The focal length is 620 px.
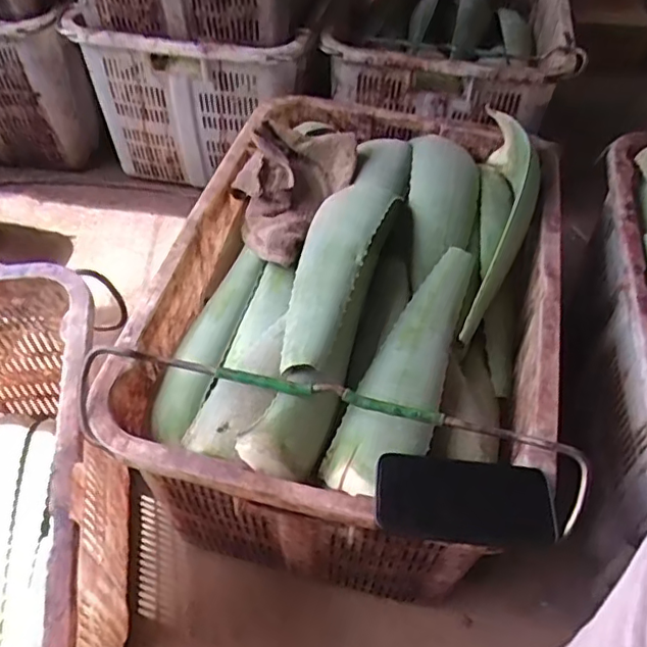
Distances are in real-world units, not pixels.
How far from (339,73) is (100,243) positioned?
2.024 feet

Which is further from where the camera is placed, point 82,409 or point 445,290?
point 445,290

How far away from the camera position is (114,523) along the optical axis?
79.4cm

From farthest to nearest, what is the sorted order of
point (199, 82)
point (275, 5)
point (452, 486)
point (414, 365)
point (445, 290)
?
point (199, 82) > point (275, 5) > point (445, 290) > point (414, 365) > point (452, 486)

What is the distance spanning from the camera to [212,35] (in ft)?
3.831

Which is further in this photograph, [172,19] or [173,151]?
[173,151]

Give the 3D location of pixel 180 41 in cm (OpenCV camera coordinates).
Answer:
(-27.0, -53.1, 116.9)

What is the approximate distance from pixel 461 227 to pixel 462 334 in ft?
0.792

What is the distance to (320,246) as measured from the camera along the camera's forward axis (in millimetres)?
774

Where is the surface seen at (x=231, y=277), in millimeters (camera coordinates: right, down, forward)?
(-122, -61, 821)

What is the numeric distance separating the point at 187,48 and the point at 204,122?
0.172 m

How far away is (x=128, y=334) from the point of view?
0.698 meters

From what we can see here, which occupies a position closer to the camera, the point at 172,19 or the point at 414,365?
the point at 414,365

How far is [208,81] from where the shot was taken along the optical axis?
123.3 centimetres

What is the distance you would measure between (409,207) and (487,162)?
0.231 meters

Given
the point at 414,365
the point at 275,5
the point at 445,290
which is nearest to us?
the point at 414,365

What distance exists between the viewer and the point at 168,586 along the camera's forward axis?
88.6 cm

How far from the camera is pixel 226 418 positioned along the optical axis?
2.043 feet

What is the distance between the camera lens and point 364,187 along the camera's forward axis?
3.013 feet

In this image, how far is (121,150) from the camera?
1441mm

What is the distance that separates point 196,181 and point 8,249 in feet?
1.443

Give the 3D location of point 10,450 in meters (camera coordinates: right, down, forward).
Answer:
(-0.449, 0.182, 0.891)

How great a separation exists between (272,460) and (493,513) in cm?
21.3
